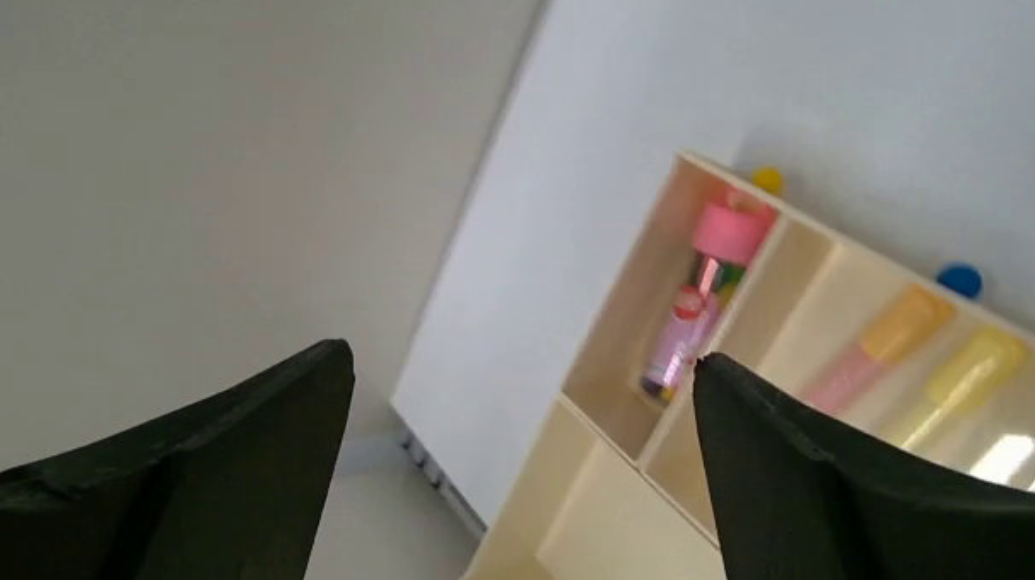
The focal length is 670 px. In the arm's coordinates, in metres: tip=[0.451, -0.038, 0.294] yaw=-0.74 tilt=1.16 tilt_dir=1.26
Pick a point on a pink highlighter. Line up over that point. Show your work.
Pink highlighter: at (912, 318)
Where the gripper would land: (902, 364)
Error right in the picture ≈ 0.009 m
Error up in the picture ≈ 0.023 m
Picture right, in the arm's axes = (cos(yaw), sin(yaw)) = (cos(-0.74), sin(-0.74)) = (0.738, -0.674)
Picture up, in the arm's axes = (-sin(yaw), cos(yaw)) = (0.674, 0.738)
Move = error right * picture right + error up * picture up = 0.009 * (0.738, -0.674) + 0.023 * (0.674, 0.738) = (0.022, 0.011) m
New position = tip + move = (0.451, -0.038) + (0.022, 0.011) = (0.473, -0.027) m
Distance to move = sqrt(0.022^2 + 0.011^2) = 0.025 m
Lined up before moving (within 0.02 m)? 0.025 >= 0.02, so no
